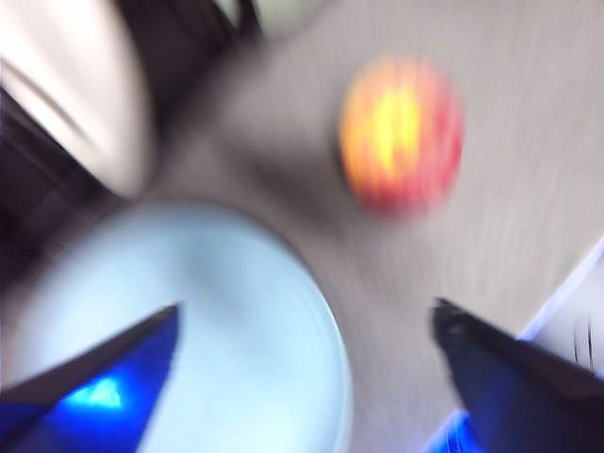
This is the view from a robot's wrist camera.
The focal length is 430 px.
Depth-wise, which is further back, the apple @ (401, 132) or the spot at pixel (289, 176)?
spot at pixel (289, 176)
Depth-wise, which is further back, the spot at pixel (448, 143) or the spot at pixel (280, 93)?
spot at pixel (280, 93)
distance camera the spot at pixel (142, 242)
Measure in cm. Number only.
31.5
Can you tell how far the spot at pixel (283, 176) is from the camera? Measure in cm. Number only.
30.9
Is the spot at pixel (235, 277) at less than 12 cm from the camera?
No
Any idea how far the spot at pixel (283, 176) is from the apple @ (401, 132)? Measure in cm. Number only.
10.3
What's the camera depth reading for the spot at pixel (516, 246)? Measure in cm. Number only.
28.2
Give the 3D distance separating the spot at pixel (448, 143) and the spot at pixel (289, 176). Measure in cm. Number only.
11.7
